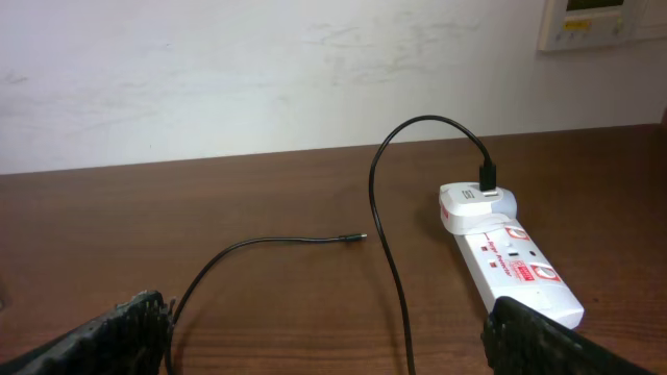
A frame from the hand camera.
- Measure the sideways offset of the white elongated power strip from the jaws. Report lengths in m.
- 0.155 meters to the right.
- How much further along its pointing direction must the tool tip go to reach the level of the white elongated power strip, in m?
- Approximately 0.161 meters.
